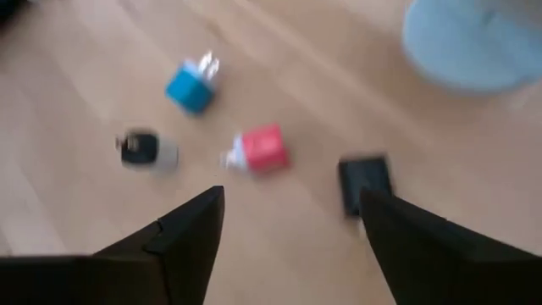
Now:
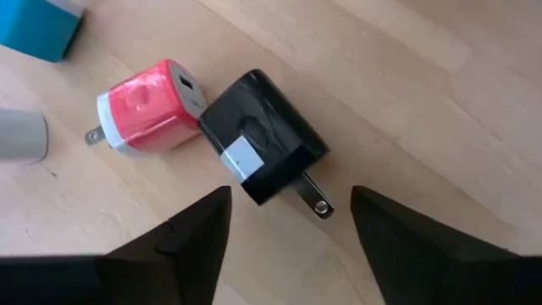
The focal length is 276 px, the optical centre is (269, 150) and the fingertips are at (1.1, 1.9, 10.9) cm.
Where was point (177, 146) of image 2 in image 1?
[268, 171]
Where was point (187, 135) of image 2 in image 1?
[275, 167]
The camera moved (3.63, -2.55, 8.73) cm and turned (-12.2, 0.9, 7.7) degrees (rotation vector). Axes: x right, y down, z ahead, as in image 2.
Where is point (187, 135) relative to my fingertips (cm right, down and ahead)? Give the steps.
Same point in image 1: (275, 167)
Lens distortion: small
Without the rotation = (275, 167) rotated by (12.2, -0.9, -7.7) degrees = (269, 107)
Parallax in x = 269 − 187 = 82 px
Pixels from centre = 269 − 269 = 0 px
Depth = (focal length × move right − pixels from centre × move ahead) / parallax = (276 × 3.63 − 0 × 8.73) / 82 = (1001.88 − 0) / 82 = 1001.88 / 82 = 12.2 cm
Right of the camera = (x − centre x) × depth / focal length = (187 − 269) × 12.2 / 276 = -3.6 cm
Down from the camera = (y − centre y) × depth / focal length = (135 − 150) × 12.2 / 276 = -0.7 cm
From the fingertips = (right, down, depth) − fingertips = (-3.6, -0.7, 12.2) − (1.1, 1.9, 10.9) = (-4.7, -2.6, 1.3) cm
If I closed now, would that point be between the fingertips? no
